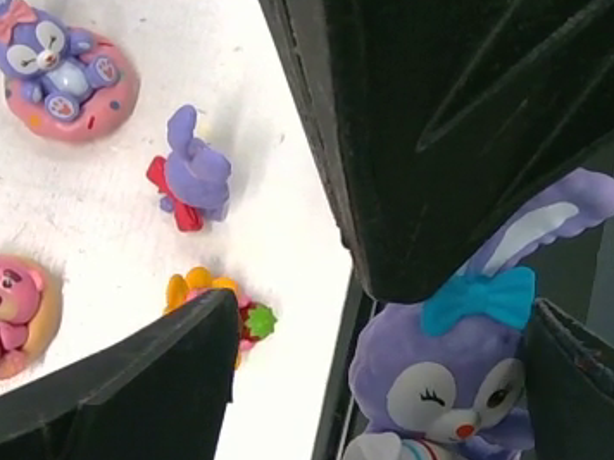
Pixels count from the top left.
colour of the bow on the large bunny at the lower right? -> Bright turquoise blue
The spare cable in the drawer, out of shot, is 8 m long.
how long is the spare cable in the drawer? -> 8 m
I wonder if the spot seen at (187,216) is further away from the camera than the spot at (488,417). -> yes
How far does the spot at (152,236) lie from the point of view of this shot? -> 38.3 cm
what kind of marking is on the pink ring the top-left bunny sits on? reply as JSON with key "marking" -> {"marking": "coloured dots"}
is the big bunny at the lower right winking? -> Yes, one of its eyes is closed in a wink.
Need depth of the purple bunny seen at (438,397) from the camera. -> 12.5 cm
